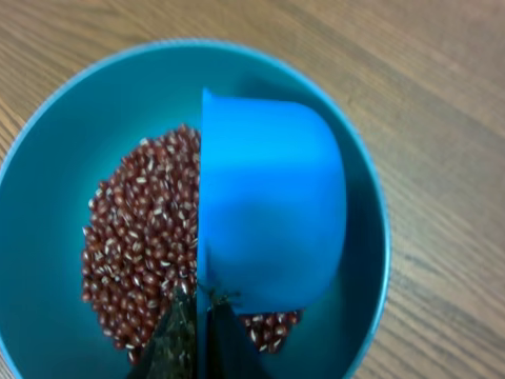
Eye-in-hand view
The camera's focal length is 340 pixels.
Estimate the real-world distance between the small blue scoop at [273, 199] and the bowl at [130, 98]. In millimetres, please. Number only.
113

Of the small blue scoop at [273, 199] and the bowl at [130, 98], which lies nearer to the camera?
small blue scoop

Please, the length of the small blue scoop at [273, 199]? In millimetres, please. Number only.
68

